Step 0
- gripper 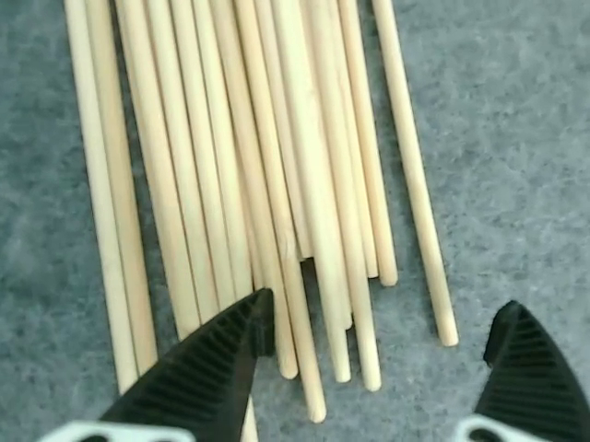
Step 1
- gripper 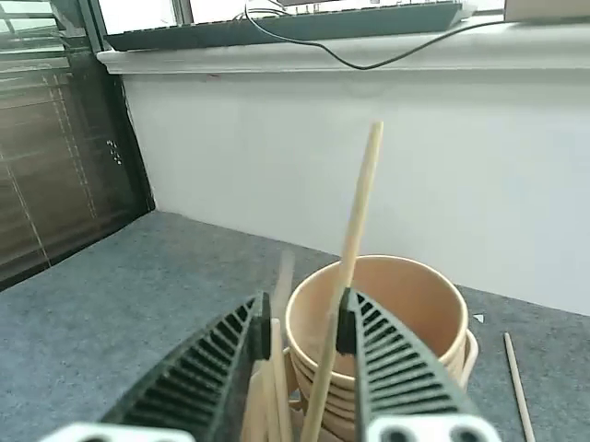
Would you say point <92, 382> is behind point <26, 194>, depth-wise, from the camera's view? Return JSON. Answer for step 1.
{"value": false}
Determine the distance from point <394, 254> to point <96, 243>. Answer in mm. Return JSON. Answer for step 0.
{"value_mm": 88}
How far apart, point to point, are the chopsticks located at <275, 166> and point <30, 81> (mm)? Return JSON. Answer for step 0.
{"value_mm": 73}
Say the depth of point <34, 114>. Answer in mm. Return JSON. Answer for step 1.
{"value_mm": 566}
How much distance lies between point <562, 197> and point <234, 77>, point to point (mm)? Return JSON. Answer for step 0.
{"value_mm": 109}
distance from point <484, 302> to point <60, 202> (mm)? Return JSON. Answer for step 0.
{"value_mm": 130}
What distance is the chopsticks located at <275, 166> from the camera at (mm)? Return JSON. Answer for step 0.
{"value_mm": 117}
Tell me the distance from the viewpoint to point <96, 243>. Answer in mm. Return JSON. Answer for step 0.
{"value_mm": 118}
